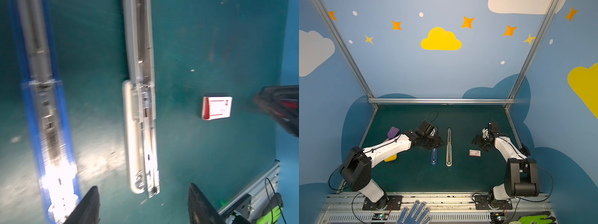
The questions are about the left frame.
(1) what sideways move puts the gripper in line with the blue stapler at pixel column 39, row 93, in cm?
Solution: left by 9.4 cm
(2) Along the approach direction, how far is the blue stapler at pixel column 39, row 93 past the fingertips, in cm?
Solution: about 7.2 cm
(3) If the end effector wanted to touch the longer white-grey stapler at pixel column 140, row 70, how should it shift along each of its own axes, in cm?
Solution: left by 0.0 cm, then up by 3.9 cm, then forward by 11.3 cm
